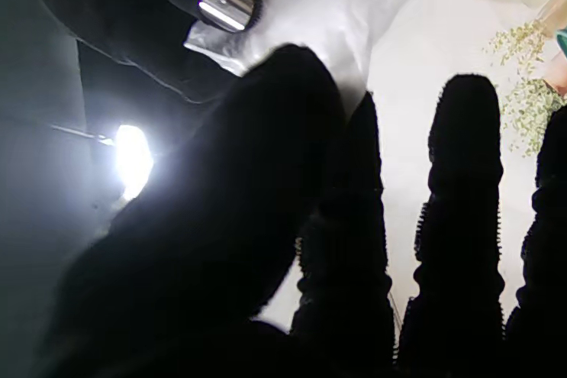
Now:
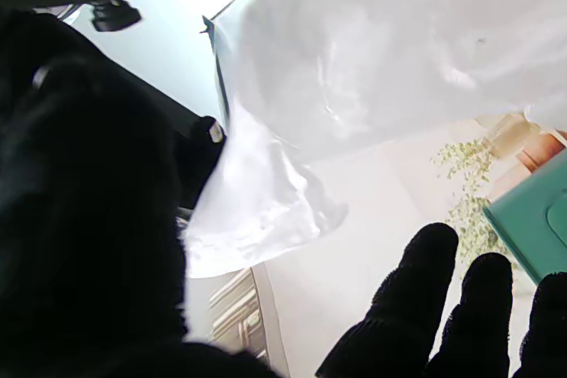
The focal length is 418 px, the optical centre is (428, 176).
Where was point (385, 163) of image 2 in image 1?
[436, 61]
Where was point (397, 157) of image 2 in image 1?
[447, 53]
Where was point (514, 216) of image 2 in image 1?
out of view
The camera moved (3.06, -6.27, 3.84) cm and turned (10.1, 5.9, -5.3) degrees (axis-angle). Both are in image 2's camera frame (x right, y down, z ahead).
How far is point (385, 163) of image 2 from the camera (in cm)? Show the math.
In image 1: (436, 61)
Lens distortion: small
Corrected for the turn = (436, 61) rotated by (-10.1, -5.9, 5.3) degrees = (400, 136)
Parallax in y = 136 - 163 = -27 px
Pixels from centre = 136 - 176 = -40 px
Depth = (focal length · move down - pixels from centre · move ahead) / parallax = (418 · (-6.27) - (-40) · 3.84) / (-27) = (-2620.86 - (-153.6)) / (-27) = -2467.26 / (-27) = 91.4 cm
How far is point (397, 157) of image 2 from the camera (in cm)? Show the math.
In image 1: (447, 53)
Lens distortion: small
Corrected for the turn = (447, 53) rotated by (-10.1, -5.9, 5.3) degrees = (412, 130)
Parallax in y = 130 - 157 = -27 px
Pixels from centre = 130 - 176 = -46 px
Depth = (focal length · move down - pixels from centre · move ahead) / parallax = (418 · (-6.27) - (-46) · 3.84) / (-27) = (-2620.86 - (-176.64)) / (-27) = -2444.22 / (-27) = 90.5 cm
